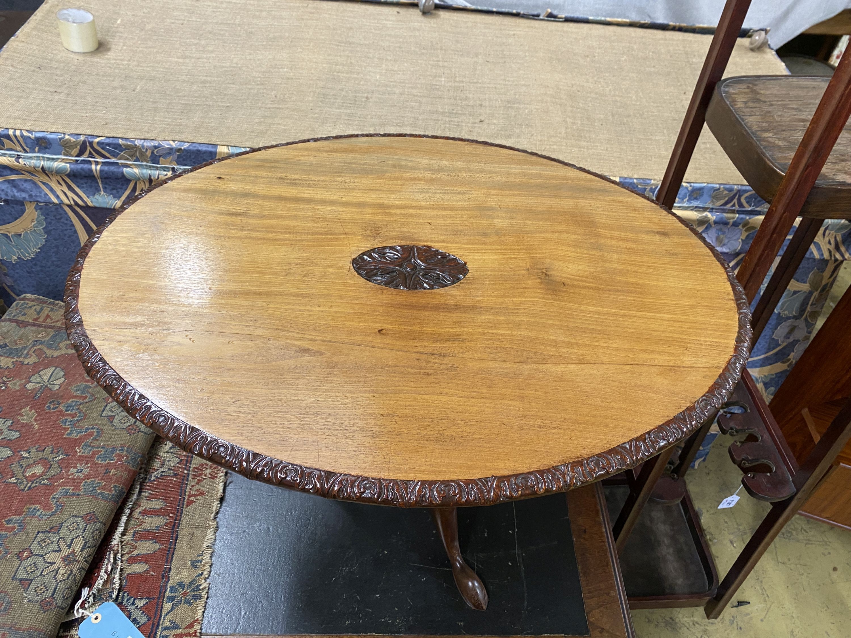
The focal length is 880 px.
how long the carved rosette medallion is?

Around 15.2 cm.

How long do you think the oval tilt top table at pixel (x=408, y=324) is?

Around 81.6 cm.

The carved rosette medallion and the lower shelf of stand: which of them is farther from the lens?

The lower shelf of stand.

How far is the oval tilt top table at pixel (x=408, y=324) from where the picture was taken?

Around 106.4 cm.

